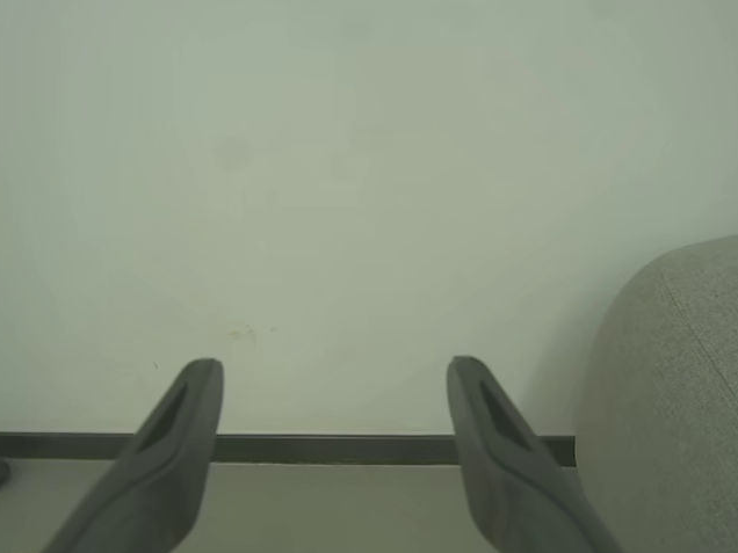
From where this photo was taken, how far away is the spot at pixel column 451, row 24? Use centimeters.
It's roughly 49.1 cm from the lens.
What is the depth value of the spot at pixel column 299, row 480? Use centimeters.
71.7 cm or so.
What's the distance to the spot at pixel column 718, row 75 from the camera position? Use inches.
Roughly 18.8 in.
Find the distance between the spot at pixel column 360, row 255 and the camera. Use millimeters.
Roughly 598 mm from the viewpoint.
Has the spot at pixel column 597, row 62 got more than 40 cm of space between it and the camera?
yes
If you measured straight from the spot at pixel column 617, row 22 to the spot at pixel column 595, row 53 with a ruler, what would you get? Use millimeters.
Approximately 26 mm.
